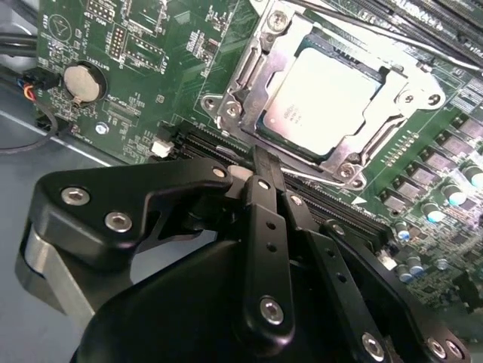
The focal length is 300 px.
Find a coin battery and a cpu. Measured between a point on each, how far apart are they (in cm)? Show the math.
Coin battery: pixel (81, 82), depth ≈ 16.1 cm
Cpu: pixel (325, 102), depth ≈ 14.4 cm
Gap across the image ≈ 12.9 cm
Depth gap = 16.1 - 14.4 = 1.7 cm
Total distance = √(gap across the image² + depth gap²) = √(12.9² + 1.7²) = 13.0 cm
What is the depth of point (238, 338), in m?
0.061
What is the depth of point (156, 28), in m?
0.146
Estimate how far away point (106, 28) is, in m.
0.150
